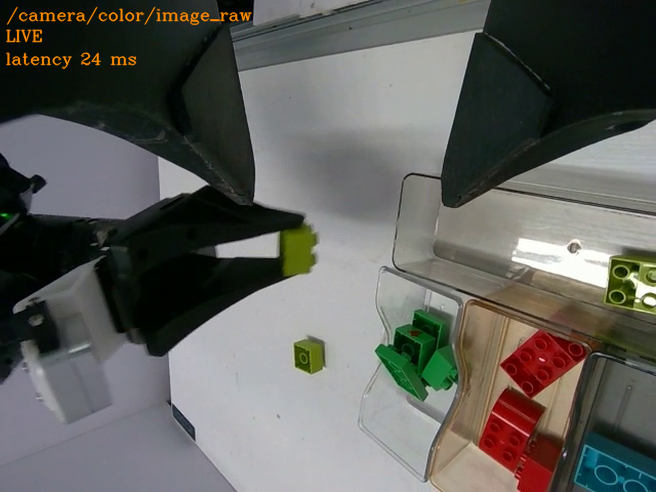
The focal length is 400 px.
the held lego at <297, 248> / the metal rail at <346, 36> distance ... 25 centimetres
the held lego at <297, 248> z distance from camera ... 29 centimetres
